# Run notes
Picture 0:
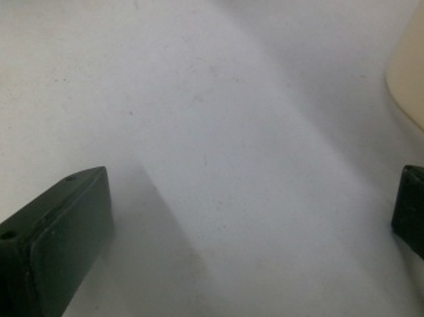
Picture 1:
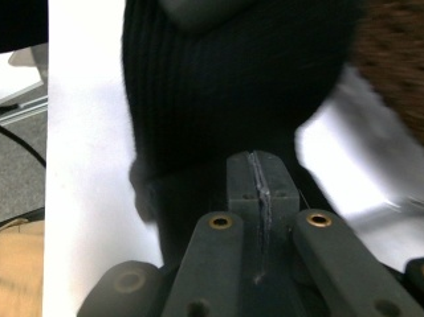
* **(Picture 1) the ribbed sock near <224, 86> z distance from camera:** 0.103 m
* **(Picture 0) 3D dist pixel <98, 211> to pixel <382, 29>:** 0.145 m
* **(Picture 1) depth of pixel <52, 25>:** 0.263 m
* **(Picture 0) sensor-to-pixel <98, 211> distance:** 0.080 m
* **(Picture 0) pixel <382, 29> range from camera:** 0.132 m
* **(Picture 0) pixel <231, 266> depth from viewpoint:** 0.089 m
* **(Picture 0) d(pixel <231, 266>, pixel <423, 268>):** 0.059 m
